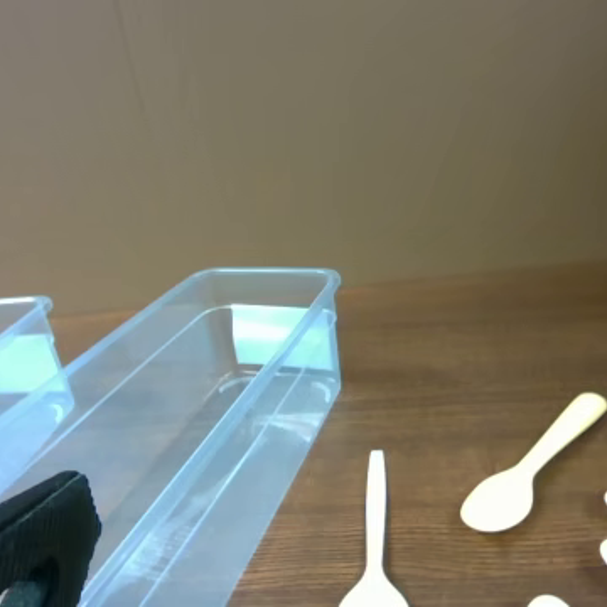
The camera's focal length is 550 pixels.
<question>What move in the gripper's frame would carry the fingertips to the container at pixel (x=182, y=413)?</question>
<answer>13.9 centimetres left / 18.5 centimetres down / 27.7 centimetres forward</answer>
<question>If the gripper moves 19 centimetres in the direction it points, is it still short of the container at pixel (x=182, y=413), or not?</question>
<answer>Yes</answer>
